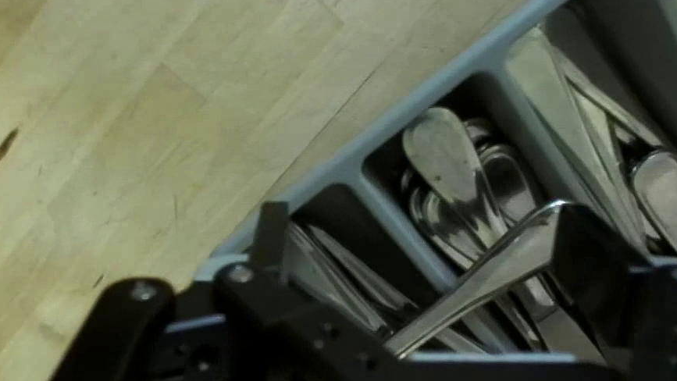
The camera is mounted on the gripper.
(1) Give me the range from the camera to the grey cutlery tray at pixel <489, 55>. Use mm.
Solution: ~202 mm
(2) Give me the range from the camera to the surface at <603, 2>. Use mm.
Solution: ~231 mm
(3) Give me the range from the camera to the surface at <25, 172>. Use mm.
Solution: ~234 mm
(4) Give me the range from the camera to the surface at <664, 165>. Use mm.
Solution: ~252 mm
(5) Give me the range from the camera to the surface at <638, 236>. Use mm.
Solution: ~259 mm
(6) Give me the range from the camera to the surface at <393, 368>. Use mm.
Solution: ~86 mm
